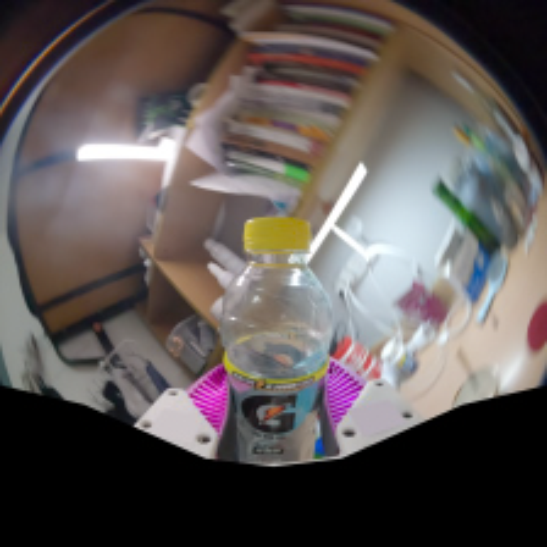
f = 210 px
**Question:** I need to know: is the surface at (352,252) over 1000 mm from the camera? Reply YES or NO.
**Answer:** NO

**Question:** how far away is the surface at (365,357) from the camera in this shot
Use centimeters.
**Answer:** 57.1 cm

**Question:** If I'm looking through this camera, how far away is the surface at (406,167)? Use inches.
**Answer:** 21.1 in

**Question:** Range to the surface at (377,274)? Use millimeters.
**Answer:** 682 mm

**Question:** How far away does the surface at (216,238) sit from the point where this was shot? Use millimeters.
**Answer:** 890 mm

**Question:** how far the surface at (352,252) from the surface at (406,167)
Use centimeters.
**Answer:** 36.5 cm

